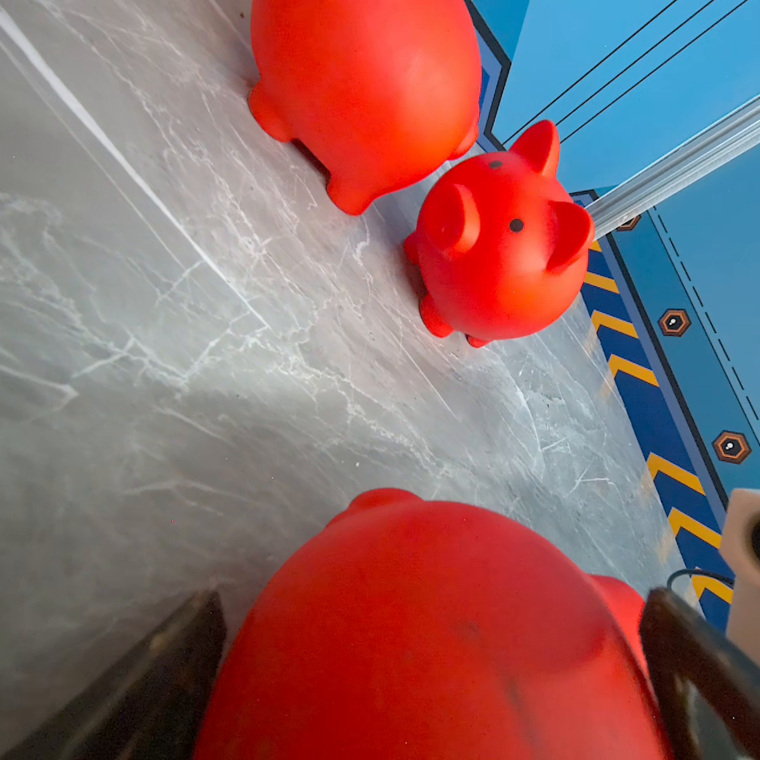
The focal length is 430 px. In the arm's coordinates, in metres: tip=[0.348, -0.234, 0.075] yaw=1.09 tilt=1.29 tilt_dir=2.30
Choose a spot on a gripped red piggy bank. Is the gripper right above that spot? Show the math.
Gripped red piggy bank: at (370, 72)
Going straight down, the gripper lands at: (436, 614)
Error right in the picture: about -0.044 m
Error up in the picture: about 0.190 m
Picture right, in the arm's axes = (cos(yaw), sin(yaw)) = (cos(1.09), sin(1.09)) = (0.462, 0.887)
Picture up, in the arm's axes = (-sin(yaw), cos(yaw)) = (-0.887, 0.462)
Move = error right * picture right + error up * picture up = -0.044 * (0.462, 0.887) + 0.190 * (-0.887, 0.462) = (-0.189, 0.049) m
Goal = tip + move = (0.348, -0.234) + (-0.189, 0.049) = (0.159, -0.185) m
Length of the move = sqrt((-0.189)^2 + 0.049^2) = 0.195 m
Lined up (within 0.02 m)? 0.195 >= 0.02, so no
